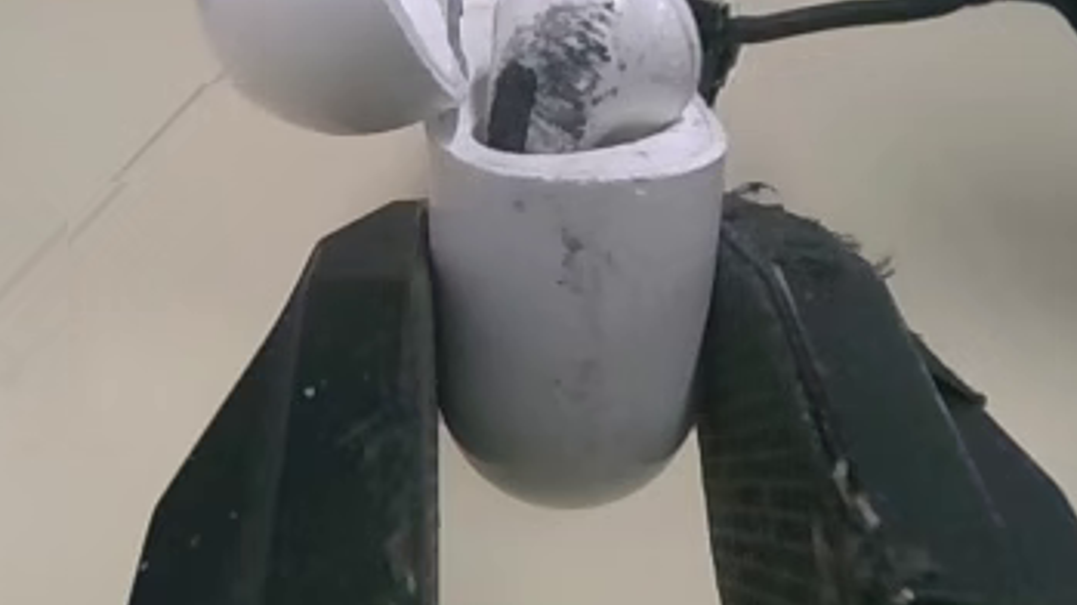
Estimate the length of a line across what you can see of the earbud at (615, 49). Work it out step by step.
Actual span ≈ 1.4 cm
Edge pixels: (495, 49), (698, 49)
Span in pixels = 698 - 495 = 203 px
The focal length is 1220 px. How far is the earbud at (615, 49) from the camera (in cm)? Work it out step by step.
Distance = focal length · actual span / span in pixels = 1220 · 1.4 / 203 = 8.4 cm
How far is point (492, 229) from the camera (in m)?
0.077
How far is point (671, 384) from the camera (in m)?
0.081
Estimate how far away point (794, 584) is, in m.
0.067
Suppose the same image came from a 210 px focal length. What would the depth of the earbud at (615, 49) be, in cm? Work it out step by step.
Distance = focal length · actual span / span in pixels = 210 · 1.4 / 203 = 1.4 cm
